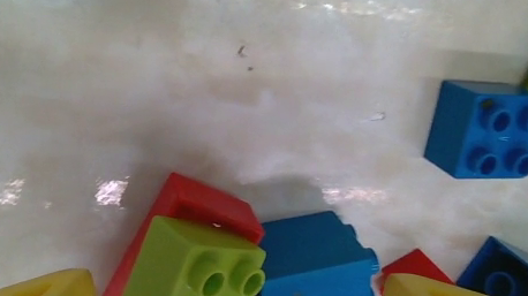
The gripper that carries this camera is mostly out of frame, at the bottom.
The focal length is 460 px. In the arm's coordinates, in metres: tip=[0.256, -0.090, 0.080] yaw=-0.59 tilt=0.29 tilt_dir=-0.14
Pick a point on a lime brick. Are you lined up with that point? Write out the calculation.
Lime brick: at (191, 285)
Going straight down, the gripper lands at: (198, 193)
Error right in the image ~ -0.006 m
Error up in the image ~ -0.017 m
Image right, in the arm's axes = (cos(yaw), sin(yaw)) = (cos(-0.59), sin(-0.59)) = (0.831, -0.556)
Image up, in the arm's axes = (-sin(yaw), cos(yaw)) = (0.556, 0.831)
Move = error right * image right + error up * image up = -0.006 * (0.831, -0.556) + (-0.017) * (0.556, 0.831) = (-0.014, -0.011) m
Goal = tip + move = (0.256, -0.090) + (-0.014, -0.011) = (0.242, -0.101) m
Distance to move = sqrt((-0.014)**2 + (-0.011)**2) = 0.018 m
Lined up (within 0.02 m)? 0.018 < 0.02, so yes
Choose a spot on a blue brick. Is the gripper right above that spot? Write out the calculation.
Blue brick: at (312, 281)
Going straight down, the gripper lands at: (198, 193)
Error right in the image ~ 0.037 m
Error up in the image ~ -0.033 m
Image right, in the arm's axes = (cos(yaw), sin(yaw)) = (cos(-0.59), sin(-0.59)) = (0.831, -0.556)
Image up, in the arm's axes = (-sin(yaw), cos(yaw)) = (0.556, 0.831)
Move = error right * image right + error up * image up = 0.037 * (0.831, -0.556) + (-0.033) * (0.556, 0.831) = (0.012, -0.048) m
Goal = tip + move = (0.256, -0.090) + (0.012, -0.048) = (0.268, -0.138) m
Distance to move = sqrt(0.012**2 + (-0.048)**2) = 0.049 m
Lined up (within 0.02 m)? 0.049 >= 0.02, so no
